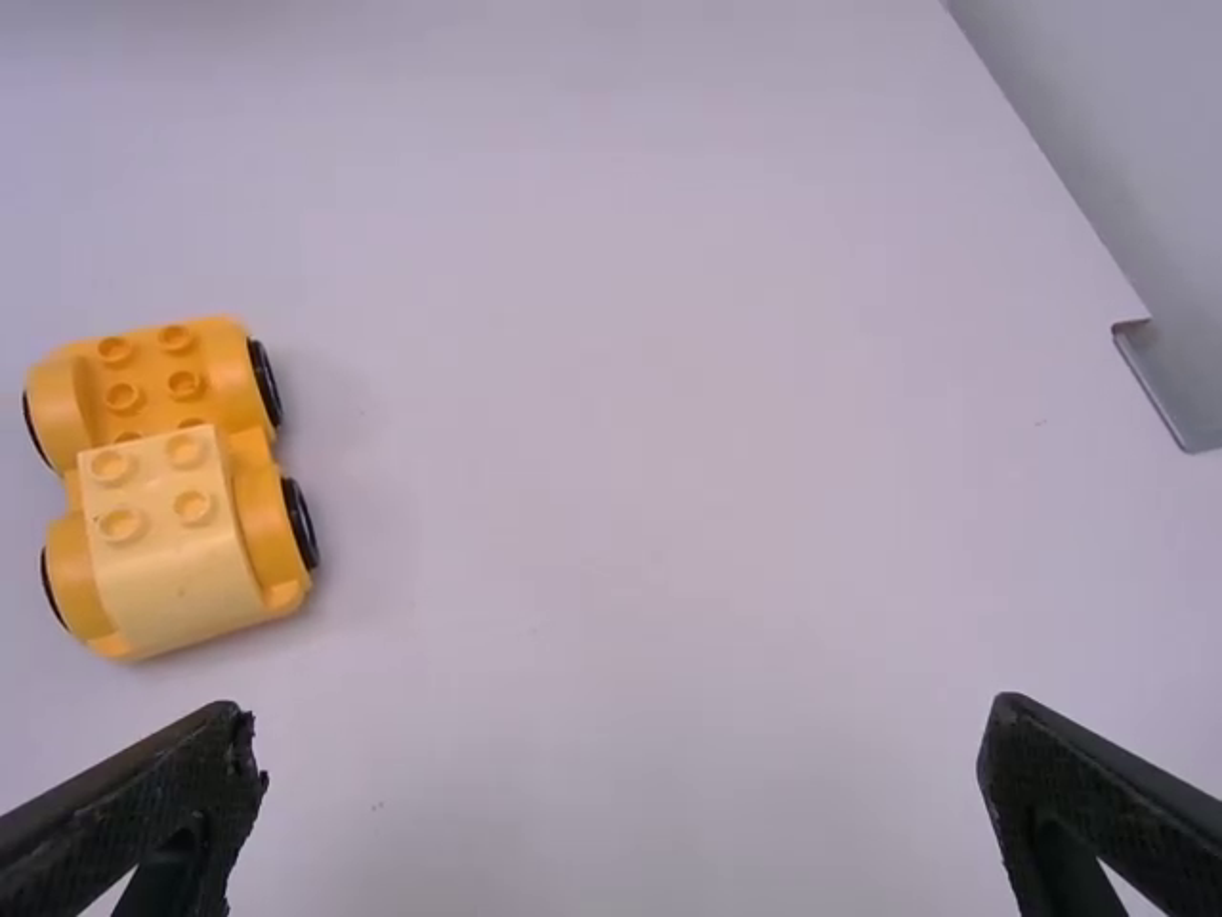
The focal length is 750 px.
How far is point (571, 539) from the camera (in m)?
0.237
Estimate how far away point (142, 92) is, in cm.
28.1
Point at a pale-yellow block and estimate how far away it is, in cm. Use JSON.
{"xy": [172, 568], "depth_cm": 17.7}
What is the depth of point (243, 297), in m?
0.252
